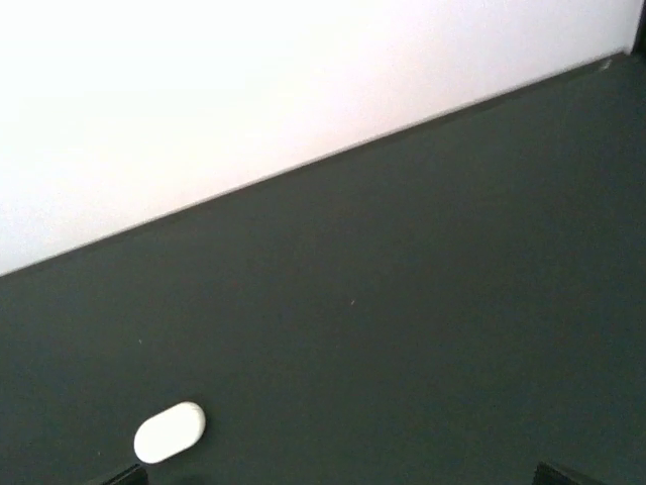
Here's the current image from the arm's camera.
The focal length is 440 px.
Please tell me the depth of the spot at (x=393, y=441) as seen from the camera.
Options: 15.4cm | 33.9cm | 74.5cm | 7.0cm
33.9cm
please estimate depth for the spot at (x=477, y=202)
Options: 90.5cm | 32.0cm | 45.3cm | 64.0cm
45.3cm
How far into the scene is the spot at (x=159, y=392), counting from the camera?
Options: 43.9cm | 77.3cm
43.9cm
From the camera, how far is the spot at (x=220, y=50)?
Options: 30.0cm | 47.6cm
47.6cm
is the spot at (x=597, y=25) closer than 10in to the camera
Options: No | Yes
No
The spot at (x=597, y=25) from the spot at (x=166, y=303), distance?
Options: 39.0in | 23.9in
23.9in
